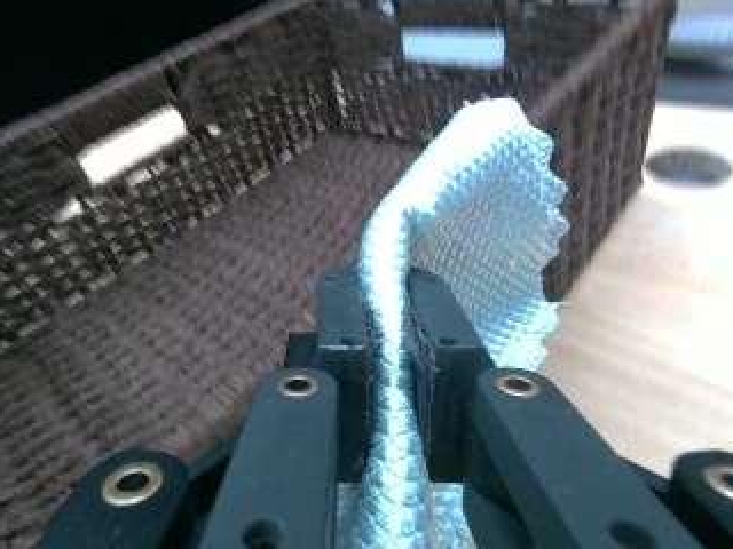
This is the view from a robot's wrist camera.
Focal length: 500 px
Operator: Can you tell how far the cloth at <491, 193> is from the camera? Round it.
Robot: Looks like 0.13 metres.
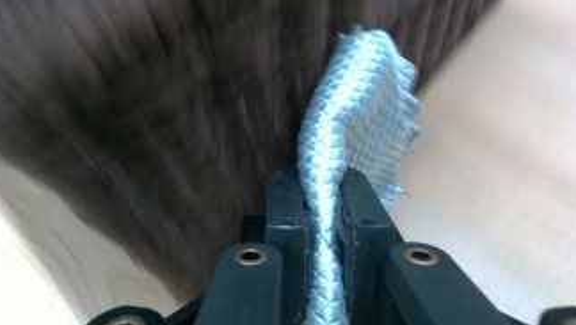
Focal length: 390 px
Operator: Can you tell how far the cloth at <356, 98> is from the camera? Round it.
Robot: Looks like 0.10 metres.
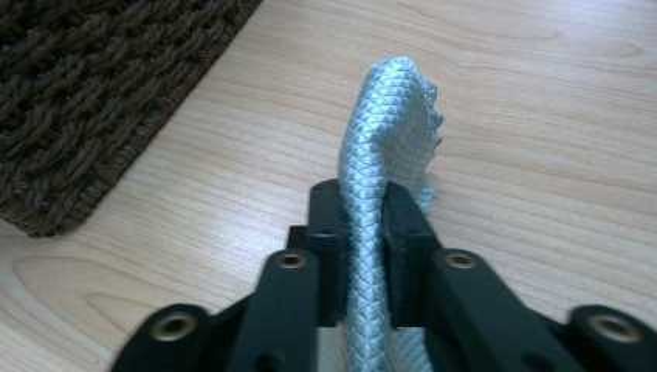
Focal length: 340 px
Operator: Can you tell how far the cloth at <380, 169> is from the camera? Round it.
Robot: Looks like 0.10 metres.
